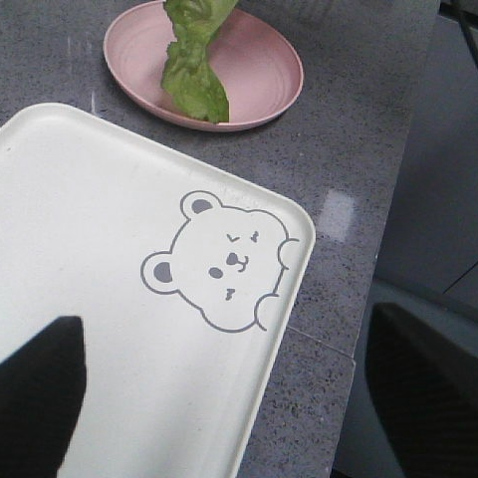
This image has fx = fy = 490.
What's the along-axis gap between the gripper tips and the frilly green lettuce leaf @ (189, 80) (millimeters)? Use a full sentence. Moving straight along its axis, the tool tip reaches the level of the frilly green lettuce leaf @ (189, 80) after 340 millimeters.
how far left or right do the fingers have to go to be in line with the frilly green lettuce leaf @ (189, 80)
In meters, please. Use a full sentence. Laterally, the frilly green lettuce leaf @ (189, 80) lies away from the gripper tips by 0.023 meters left.
